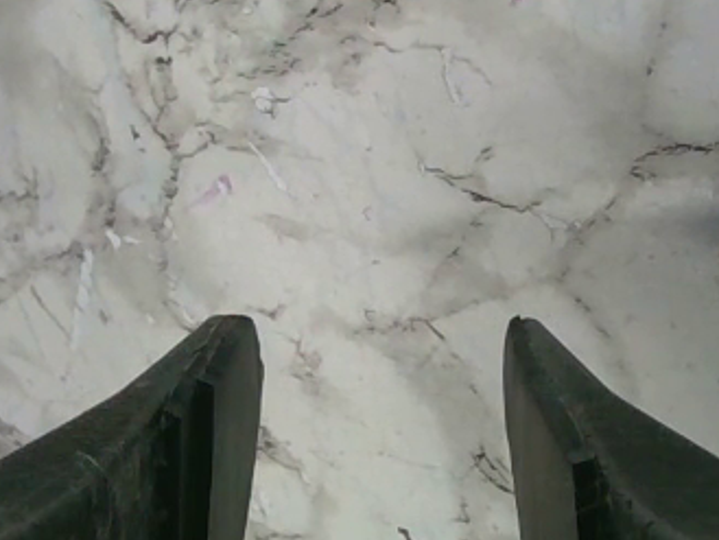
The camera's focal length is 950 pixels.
the surface at (490,521) or the surface at (180,248) nearer to camera
Format: JSON

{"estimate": "surface at (490,521)"}

the surface at (226,219) or the surface at (119,405) nearer to camera
Format: JSON

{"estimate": "surface at (119,405)"}

the surface at (293,462) or the surface at (405,287) nearer to camera
Format: JSON

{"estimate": "surface at (405,287)"}

So is the surface at (615,119) further from the camera than 200 millimetres, would you say? Format: JSON

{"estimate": false}

Distance between the surface at (180,248) and the surface at (405,287) please
(Unit: millimeters) Format: JSON

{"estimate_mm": 88}

How far apart, point to point, are the surface at (226,219) and the surface at (119,405), in millimeters? Format: JSON

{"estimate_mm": 150}

